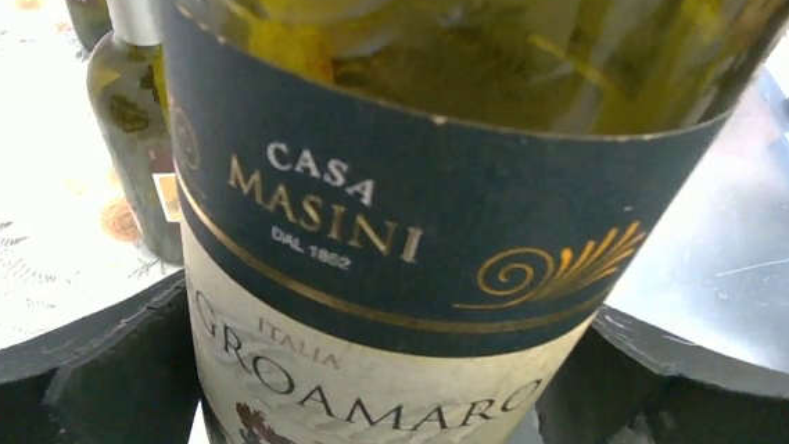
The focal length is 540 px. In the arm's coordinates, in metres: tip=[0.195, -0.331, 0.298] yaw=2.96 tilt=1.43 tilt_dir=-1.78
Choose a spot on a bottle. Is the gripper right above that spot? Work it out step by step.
Bottle: pixel (451, 82)
Where the gripper would land: (302, 442)
Gap right in the picture ≈ -0.007 m (measured in the arm's xy plane; from this camera angle, the point appears right of the landing spot)
Gap up in the picture ≈ -0.026 m (measured in the arm's xy plane; from this camera angle, the point appears above the landing spot)
Picture right, in the arm's axes = (cos(yaw), sin(yaw)) = (cos(2.96), sin(2.96)) = (-0.984, 0.181)
Picture up, in the arm's axes = (-sin(yaw), cos(yaw)) = (-0.181, -0.984)
Move = gap right × picture right + gap up × picture up = -0.007 × (-0.984, 0.181) + (-0.026) × (-0.181, -0.984) = (0.012, 0.024) m
Target = tip + move = (0.195, -0.331) + (0.012, 0.024) = (0.207, -0.307) m
Length of the move = √(0.012² + 0.024²) = 0.027 m
Lined up (within 0.02 m)? 0.027 ≥ 0.02, so no
